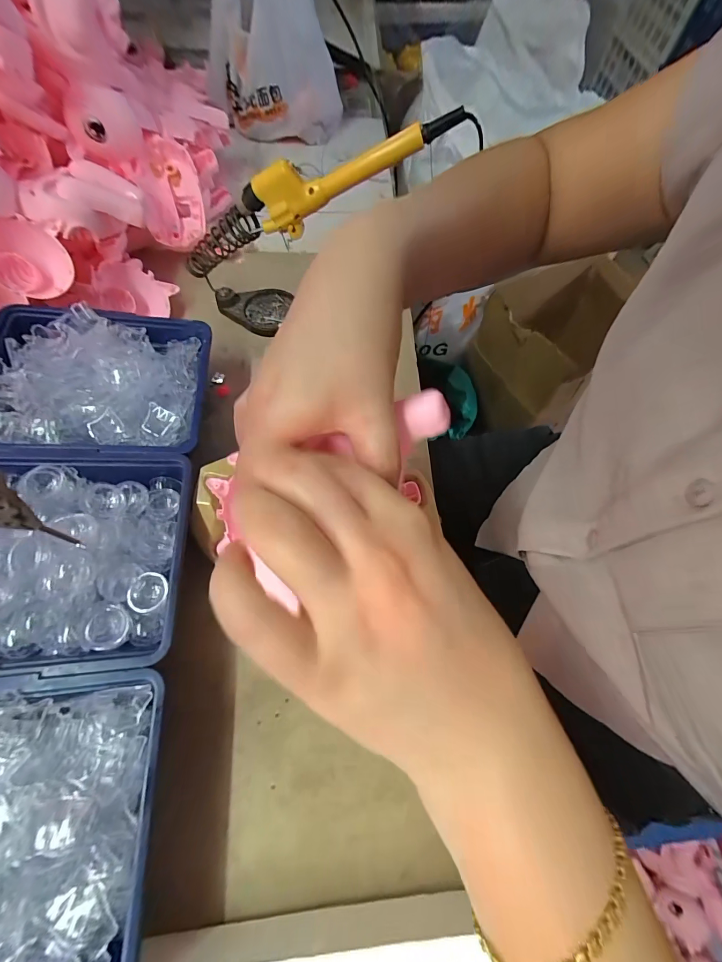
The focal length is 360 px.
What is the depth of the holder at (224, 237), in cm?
35.7
